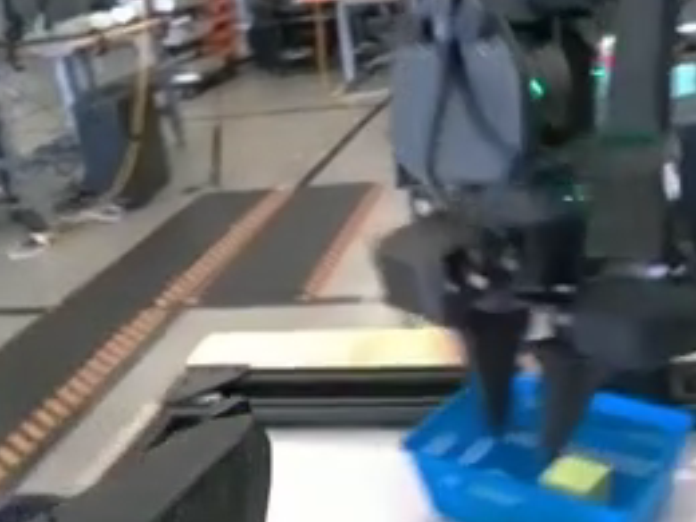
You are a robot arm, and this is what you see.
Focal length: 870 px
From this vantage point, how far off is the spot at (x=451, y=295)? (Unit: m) 0.37 m
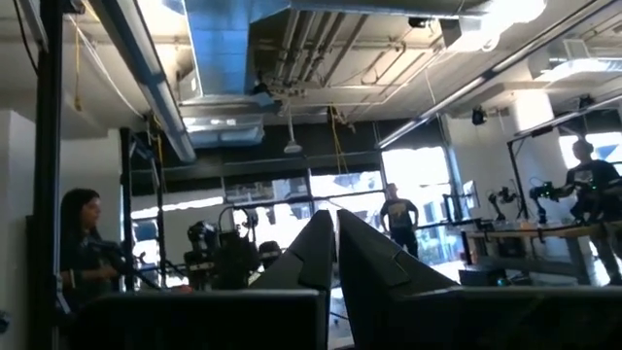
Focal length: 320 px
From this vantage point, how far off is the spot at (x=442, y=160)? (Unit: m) 5.07 m
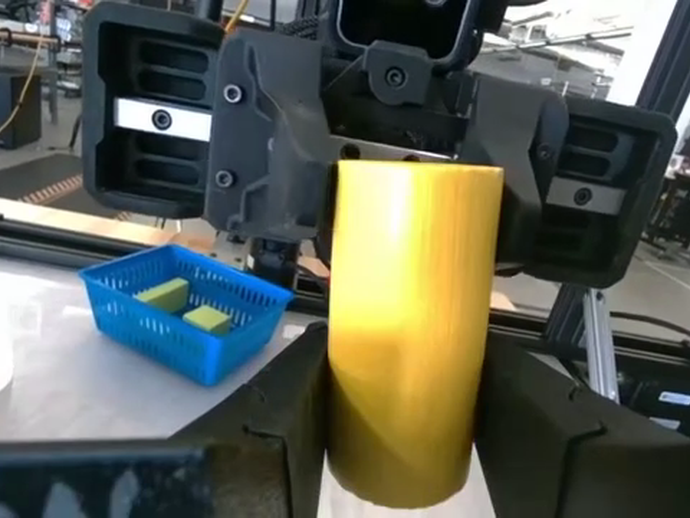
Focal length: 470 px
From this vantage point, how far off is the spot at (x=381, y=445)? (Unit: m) 0.08 m
